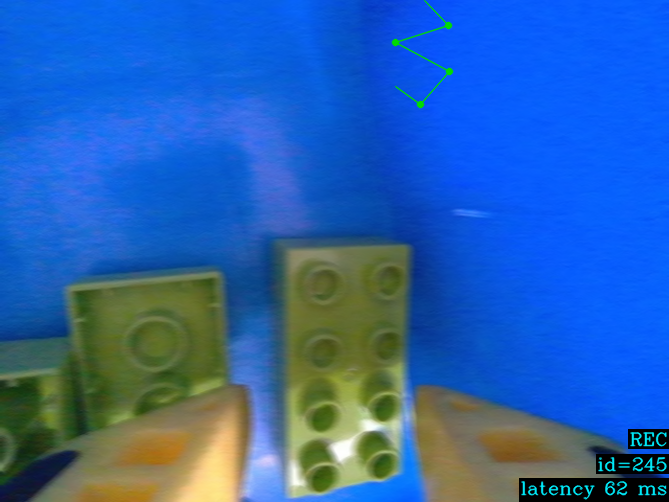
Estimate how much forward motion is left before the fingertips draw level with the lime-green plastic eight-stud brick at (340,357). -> ~0.9 centimetres.
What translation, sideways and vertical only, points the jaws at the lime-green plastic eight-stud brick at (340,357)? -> 0.2 centimetres right and 0.7 centimetres up.
